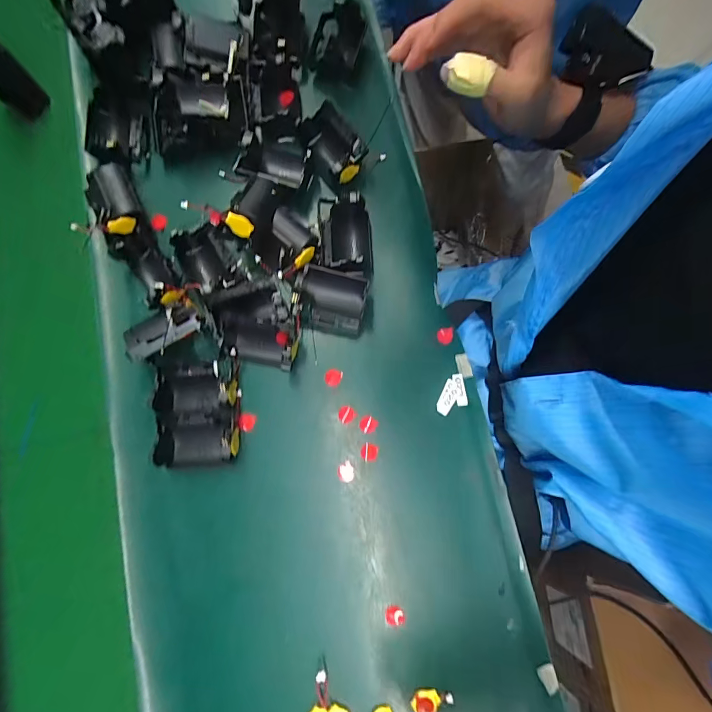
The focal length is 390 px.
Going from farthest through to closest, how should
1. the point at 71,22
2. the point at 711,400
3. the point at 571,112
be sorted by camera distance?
1. the point at 71,22
2. the point at 571,112
3. the point at 711,400

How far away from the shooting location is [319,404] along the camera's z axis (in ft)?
1.275

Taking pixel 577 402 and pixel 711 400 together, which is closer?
pixel 711 400

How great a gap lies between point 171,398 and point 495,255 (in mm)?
682

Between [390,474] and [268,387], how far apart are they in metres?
0.147

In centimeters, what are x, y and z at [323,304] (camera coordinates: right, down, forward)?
(-3.3, -5.1, 38.9)

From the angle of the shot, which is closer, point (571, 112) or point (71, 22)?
point (571, 112)

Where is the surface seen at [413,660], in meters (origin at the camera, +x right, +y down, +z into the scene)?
(0.053, 0.278, 0.356)

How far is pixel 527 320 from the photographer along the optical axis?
33.3 centimetres

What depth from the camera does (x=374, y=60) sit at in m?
0.467

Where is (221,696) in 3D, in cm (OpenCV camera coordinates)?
(-11.5, 29.2, 33.3)

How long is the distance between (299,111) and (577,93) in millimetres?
299

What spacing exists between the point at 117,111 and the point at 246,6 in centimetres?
18.9

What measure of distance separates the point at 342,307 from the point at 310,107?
0.275 m

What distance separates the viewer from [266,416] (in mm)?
388

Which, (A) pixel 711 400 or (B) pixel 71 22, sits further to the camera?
(B) pixel 71 22

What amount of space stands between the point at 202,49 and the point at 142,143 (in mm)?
120

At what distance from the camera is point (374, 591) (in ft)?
1.205

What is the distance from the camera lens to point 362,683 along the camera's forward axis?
1.141ft

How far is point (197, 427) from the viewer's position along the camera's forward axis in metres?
0.365

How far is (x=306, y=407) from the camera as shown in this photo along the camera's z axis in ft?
1.274

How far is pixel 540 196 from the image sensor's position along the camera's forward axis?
2.259ft

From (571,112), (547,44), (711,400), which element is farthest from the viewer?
(571,112)
